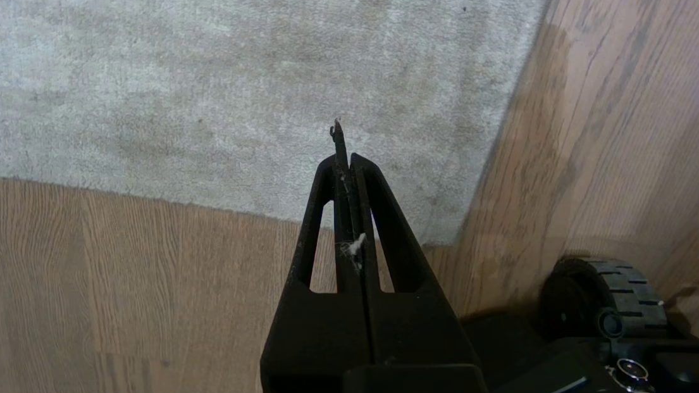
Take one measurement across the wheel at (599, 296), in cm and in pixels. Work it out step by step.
Real size ≈ 13.8 cm
Edges: (539, 297), (658, 296)
Size in pixels = √((658 − 539)² + (297 − 296)²) = 119 px
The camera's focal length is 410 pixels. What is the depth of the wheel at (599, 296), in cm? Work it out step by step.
Depth = focal length × real size ÷ size in pixels = 410 × 13.8 ÷ 119 = 47.5 cm
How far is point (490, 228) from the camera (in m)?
0.530
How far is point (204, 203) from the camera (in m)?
0.515
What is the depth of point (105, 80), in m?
0.458
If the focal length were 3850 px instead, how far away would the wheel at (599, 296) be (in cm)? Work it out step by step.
Depth = focal length × real size ÷ size in pixels = 3850 × 13.8 ÷ 119 = 446.5 cm
